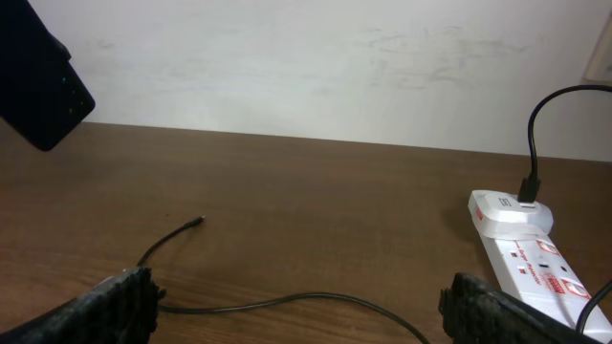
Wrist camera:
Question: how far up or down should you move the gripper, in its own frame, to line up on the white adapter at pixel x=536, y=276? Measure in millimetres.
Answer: 135 down

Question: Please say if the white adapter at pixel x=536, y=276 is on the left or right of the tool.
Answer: right

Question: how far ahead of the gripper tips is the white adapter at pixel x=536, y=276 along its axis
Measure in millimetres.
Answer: 146

